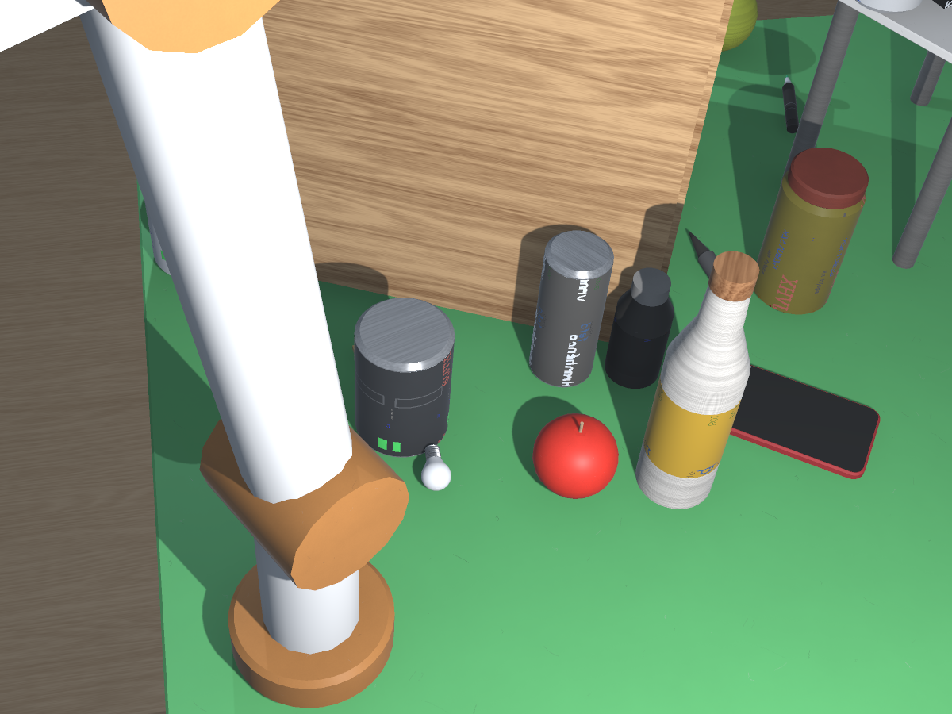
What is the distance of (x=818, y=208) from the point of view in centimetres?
105.5

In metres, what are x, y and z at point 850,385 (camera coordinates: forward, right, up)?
(1.096, 0.315, -0.024)

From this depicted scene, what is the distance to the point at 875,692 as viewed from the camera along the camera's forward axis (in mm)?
907

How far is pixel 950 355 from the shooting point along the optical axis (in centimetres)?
112.7

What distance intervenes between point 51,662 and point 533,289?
113.6 cm

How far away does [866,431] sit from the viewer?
1.053 metres

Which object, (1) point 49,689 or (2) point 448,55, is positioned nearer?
(2) point 448,55

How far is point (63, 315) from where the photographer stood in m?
2.314

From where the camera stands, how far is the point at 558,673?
0.901 meters

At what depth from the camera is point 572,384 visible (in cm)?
106.8

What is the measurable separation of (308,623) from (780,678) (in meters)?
0.334

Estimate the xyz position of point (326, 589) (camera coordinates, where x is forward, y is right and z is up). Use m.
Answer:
(0.806, -0.093, -0.144)

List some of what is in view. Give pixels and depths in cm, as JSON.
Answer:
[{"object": "can", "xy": [570, 307], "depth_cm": 99.8}]

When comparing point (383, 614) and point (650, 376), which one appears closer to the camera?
point (383, 614)

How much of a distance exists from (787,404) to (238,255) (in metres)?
0.625

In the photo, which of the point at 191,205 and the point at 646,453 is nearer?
the point at 191,205

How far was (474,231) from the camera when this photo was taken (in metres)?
1.053

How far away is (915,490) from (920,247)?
10.29 inches
